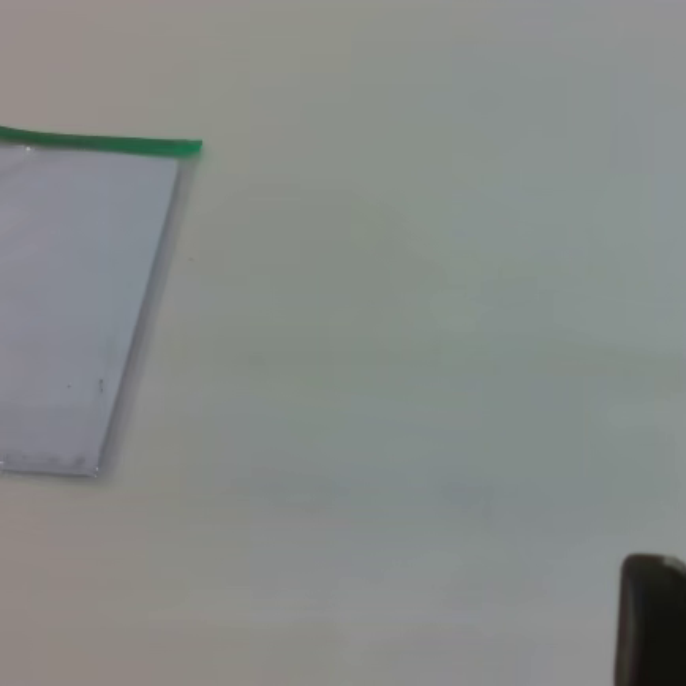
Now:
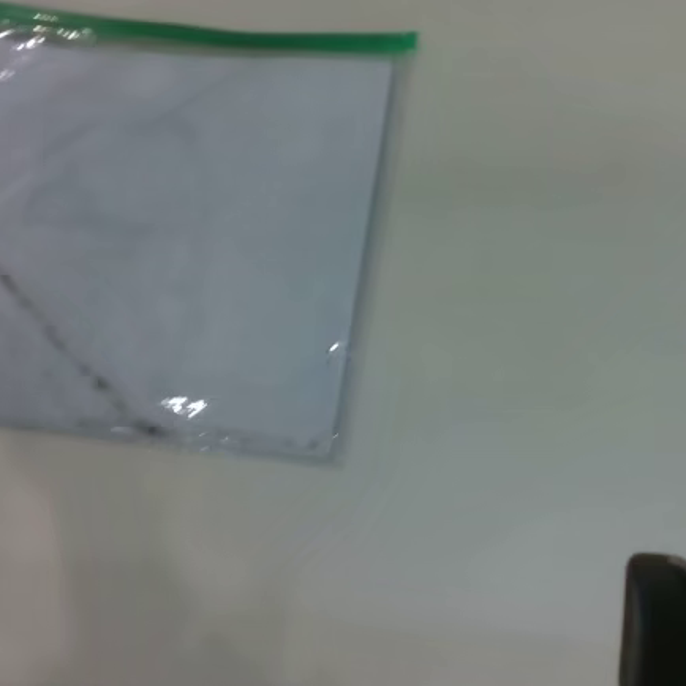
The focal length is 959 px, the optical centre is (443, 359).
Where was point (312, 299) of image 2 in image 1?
[88, 339]
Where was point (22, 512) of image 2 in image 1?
out of view
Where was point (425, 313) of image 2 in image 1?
[199, 352]
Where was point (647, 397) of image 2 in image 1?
[396, 420]
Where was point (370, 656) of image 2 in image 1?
[122, 656]
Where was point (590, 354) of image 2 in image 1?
[348, 386]
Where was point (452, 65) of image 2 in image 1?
[233, 166]
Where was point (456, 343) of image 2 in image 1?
[226, 377]
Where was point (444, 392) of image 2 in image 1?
[213, 417]
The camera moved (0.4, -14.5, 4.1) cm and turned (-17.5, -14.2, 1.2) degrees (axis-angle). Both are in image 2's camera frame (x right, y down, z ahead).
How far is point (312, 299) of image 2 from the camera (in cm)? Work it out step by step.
Same point in image 1: (88, 339)
Lens distortion: small
With the camera's turn undone = (88, 339) rotated by (17.5, 14.2, -1.2) degrees = (327, 49)
Disparity in y = 49 - 299 = -250 px
Pixels from centre = 49 - 359 = -310 px
Depth = (focal length · move down - pixels from centre · move ahead) / disparity = (959 · (-14.5) - (-310) · 4.1) / (-250) = (-13905.5 - (-1271)) / (-250) = -12634.5 / (-250) = 50.5 cm
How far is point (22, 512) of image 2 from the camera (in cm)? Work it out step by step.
Same point in image 1: out of view, so can't triangulate
Depth by eye ≈ 50.1 cm
